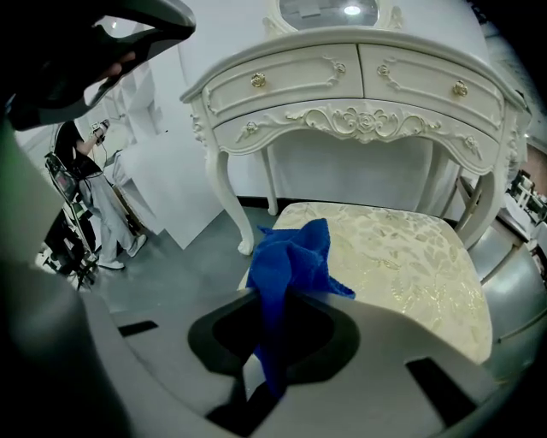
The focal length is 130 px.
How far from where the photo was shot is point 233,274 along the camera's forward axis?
650 millimetres

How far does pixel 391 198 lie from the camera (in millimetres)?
589

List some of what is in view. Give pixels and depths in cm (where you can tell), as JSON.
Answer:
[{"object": "cloth", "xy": [294, 256], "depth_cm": 10.4}, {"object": "seat", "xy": [402, 265]}, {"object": "person", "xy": [86, 198]}]

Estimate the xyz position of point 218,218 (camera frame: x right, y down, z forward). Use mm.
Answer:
(-497, -26, 1049)

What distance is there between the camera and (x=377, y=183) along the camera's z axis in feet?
1.924

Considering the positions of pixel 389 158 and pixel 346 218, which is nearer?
pixel 346 218

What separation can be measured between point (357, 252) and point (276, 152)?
0.744 m

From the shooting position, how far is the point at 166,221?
0.691m

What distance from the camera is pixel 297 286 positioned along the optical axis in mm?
98

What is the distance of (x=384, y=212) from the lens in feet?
0.561

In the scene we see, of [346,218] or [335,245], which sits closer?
[335,245]

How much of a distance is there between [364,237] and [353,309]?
0.365 feet

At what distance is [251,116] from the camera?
0.245m

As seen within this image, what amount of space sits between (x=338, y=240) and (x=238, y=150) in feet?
1.061

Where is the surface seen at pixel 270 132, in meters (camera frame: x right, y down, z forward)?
(-0.013, -0.206, 0.262)

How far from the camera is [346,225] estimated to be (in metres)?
0.166

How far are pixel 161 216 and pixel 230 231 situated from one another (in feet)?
1.554

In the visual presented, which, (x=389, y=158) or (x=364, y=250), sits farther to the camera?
(x=389, y=158)
